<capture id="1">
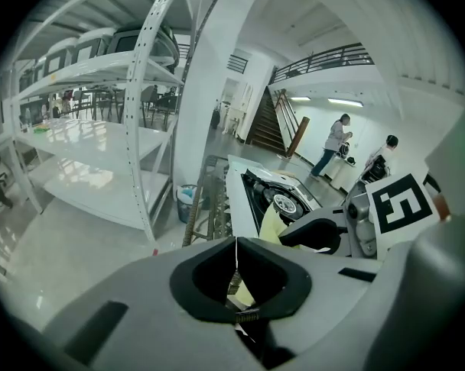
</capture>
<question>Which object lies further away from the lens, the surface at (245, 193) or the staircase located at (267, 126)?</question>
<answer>The staircase located at (267, 126).</answer>
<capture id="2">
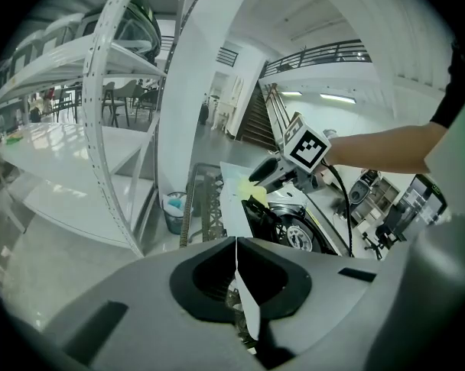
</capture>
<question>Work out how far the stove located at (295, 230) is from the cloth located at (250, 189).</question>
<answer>Approximately 14.2 centimeters.</answer>
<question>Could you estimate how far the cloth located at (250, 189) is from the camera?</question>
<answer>Approximately 27.4 centimeters.</answer>
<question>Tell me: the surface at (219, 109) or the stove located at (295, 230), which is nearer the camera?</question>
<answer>The stove located at (295, 230).</answer>
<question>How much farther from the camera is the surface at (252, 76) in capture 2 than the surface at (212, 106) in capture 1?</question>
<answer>110.9 centimeters.</answer>
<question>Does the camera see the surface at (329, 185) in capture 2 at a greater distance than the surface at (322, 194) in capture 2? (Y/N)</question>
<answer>Y.</answer>
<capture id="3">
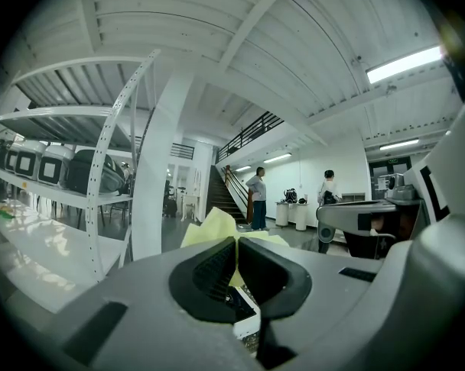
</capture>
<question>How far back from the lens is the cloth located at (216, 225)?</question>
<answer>Approximately 11.0 centimeters.</answer>
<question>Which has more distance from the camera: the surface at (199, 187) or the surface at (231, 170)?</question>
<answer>The surface at (231, 170).</answer>
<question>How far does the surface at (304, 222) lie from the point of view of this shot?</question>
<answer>Approximately 275.1 centimeters.</answer>
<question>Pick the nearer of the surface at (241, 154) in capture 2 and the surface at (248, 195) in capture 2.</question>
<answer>The surface at (248, 195) in capture 2.</answer>
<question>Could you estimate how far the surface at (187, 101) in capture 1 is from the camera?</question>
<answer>Approximately 61.4 centimeters.</answer>
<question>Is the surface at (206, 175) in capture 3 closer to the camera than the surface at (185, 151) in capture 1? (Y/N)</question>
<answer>N.</answer>
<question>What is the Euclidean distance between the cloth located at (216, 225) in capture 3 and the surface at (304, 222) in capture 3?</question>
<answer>Approximately 341.4 centimeters.</answer>
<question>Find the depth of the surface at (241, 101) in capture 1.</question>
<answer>Approximately 290.9 centimeters.</answer>
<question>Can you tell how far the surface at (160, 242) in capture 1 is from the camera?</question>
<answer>Approximately 73.3 centimeters.</answer>
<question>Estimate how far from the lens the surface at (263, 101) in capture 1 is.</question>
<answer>Approximately 226.9 centimeters.</answer>
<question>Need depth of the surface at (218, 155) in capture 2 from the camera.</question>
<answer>Approximately 195.9 centimeters.</answer>
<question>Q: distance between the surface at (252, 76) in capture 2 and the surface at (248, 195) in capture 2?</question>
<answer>Approximately 293.2 centimeters.</answer>
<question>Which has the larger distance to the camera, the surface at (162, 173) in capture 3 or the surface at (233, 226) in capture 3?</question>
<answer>The surface at (162, 173) in capture 3.</answer>
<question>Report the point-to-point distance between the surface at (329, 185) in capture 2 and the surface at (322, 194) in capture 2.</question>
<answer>Approximately 87.3 centimeters.</answer>
